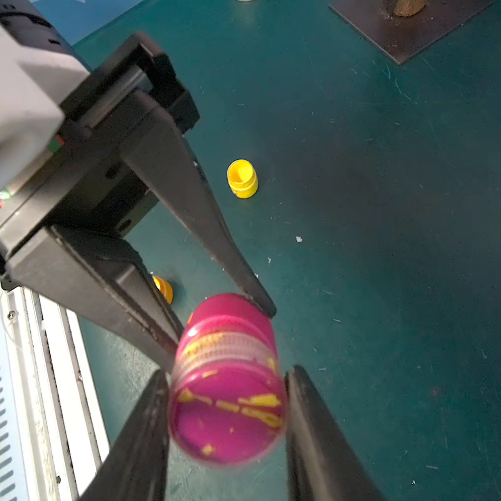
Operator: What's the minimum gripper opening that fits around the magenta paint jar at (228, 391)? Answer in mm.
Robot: about 28 mm
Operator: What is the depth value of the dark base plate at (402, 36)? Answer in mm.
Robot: about 430 mm
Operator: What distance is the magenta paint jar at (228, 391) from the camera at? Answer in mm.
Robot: about 82 mm
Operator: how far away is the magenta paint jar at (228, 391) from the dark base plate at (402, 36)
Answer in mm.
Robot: about 486 mm
